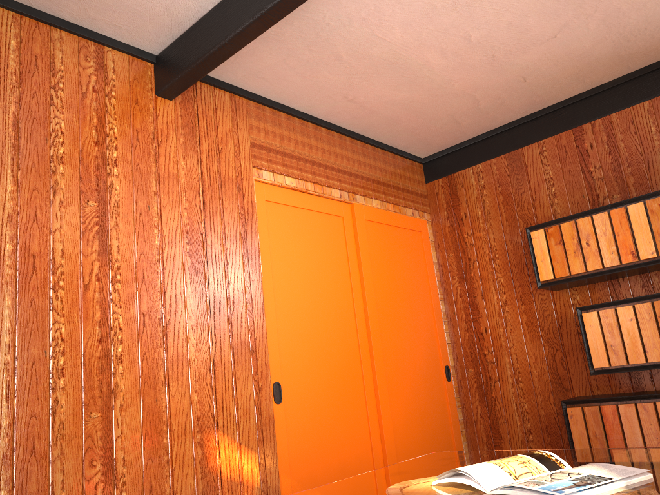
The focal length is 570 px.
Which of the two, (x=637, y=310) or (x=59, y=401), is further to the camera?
(x=637, y=310)

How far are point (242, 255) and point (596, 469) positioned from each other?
77.3 inches

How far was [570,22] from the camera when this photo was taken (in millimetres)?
2920

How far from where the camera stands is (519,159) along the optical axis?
3972mm

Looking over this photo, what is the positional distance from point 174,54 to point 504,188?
2432mm

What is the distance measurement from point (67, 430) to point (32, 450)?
0.43ft

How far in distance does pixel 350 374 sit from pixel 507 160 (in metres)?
1.89

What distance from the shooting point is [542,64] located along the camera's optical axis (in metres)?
3.30

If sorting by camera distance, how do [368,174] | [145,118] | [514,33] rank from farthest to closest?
[368,174], [514,33], [145,118]

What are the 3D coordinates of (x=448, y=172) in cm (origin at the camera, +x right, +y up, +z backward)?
(90, 57, -435)

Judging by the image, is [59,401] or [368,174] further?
[368,174]

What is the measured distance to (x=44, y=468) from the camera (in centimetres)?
200

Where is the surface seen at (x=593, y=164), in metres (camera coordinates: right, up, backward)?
(1.68, 0.53, -3.63)

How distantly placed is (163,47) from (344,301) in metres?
1.74

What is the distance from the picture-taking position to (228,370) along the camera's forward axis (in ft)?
8.76

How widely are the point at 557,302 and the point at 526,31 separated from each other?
5.62 ft

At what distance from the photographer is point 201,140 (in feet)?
9.50

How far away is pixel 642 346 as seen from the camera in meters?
3.07

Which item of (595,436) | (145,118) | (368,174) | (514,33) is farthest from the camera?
(368,174)

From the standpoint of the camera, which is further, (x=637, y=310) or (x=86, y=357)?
(x=637, y=310)

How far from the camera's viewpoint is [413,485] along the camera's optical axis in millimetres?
1530

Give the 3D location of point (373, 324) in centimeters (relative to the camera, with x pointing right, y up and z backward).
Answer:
(27, -48, -358)

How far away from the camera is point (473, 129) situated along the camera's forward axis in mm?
4080
